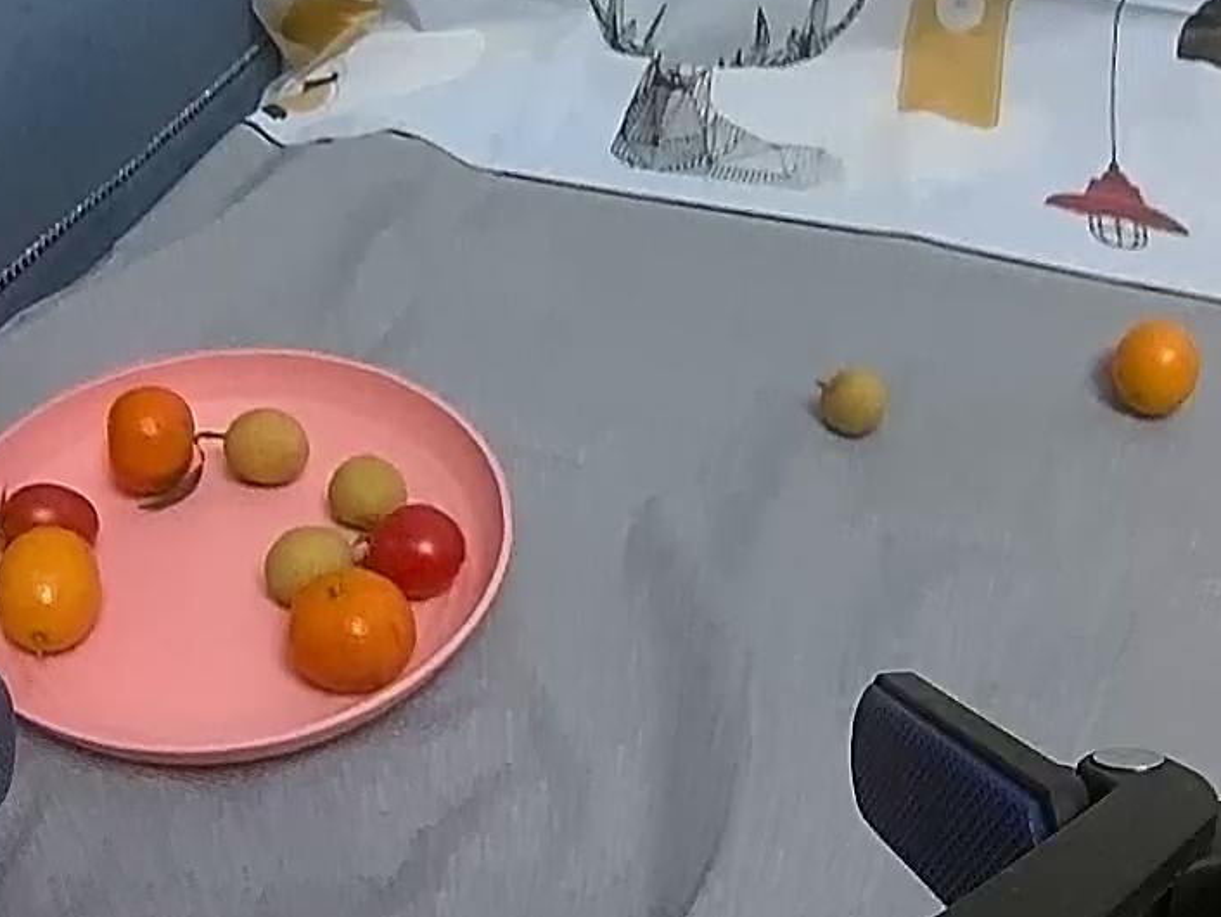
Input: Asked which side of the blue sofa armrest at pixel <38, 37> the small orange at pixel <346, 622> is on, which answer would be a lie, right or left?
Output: left
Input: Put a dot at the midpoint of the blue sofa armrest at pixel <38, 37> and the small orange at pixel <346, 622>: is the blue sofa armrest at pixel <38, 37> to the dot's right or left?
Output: left
